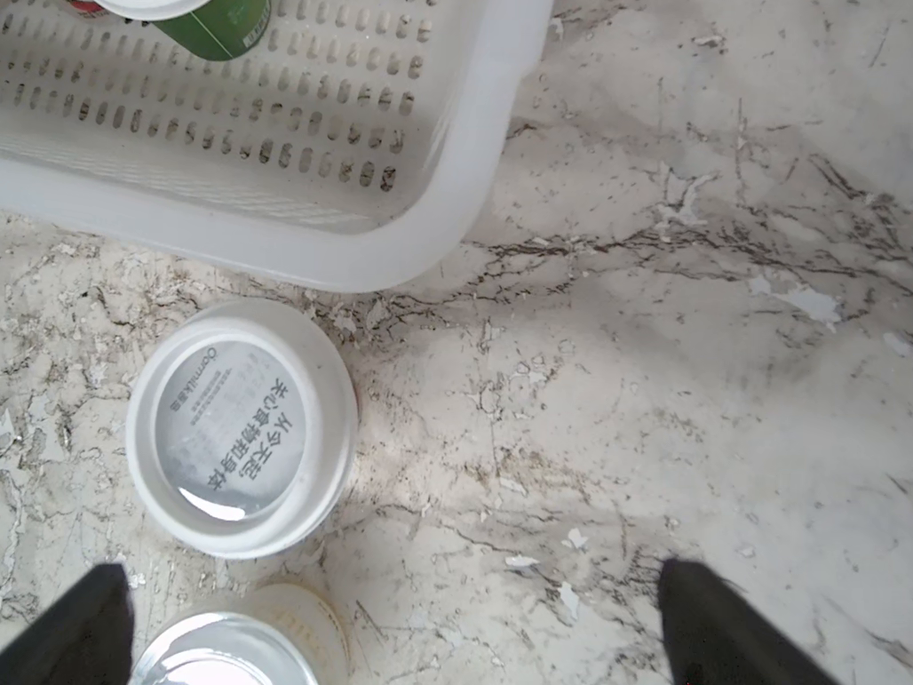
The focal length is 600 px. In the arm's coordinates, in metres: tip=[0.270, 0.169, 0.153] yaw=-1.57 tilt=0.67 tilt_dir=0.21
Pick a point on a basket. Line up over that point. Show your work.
Basket: at (302, 163)
Where the gripper would land: (445, 475)
Error right in the image ≈ -0.062 m
Error up in the image ≈ 0.124 m
Image right, in the arm's axes = (cos(yaw), sin(yaw)) = (cos(-1.57), sin(-1.57)) = (0.001, -1.000)
Image up, in the arm's axes = (-sin(yaw), cos(yaw)) = (1.000, 0.001)
Move = error right × image right + error up × image up = -0.062 × (0.001, -1.000) + 0.124 × (1.000, 0.001) = (0.124, 0.062) m
Goal = tip + move = (0.270, 0.169) + (0.124, 0.062) = (0.394, 0.231) m
Distance to move = √(0.124² + 0.062²) = 0.139 m
Lined up to begin with (within 0.02 m)? 0.139 ≥ 0.02, so no
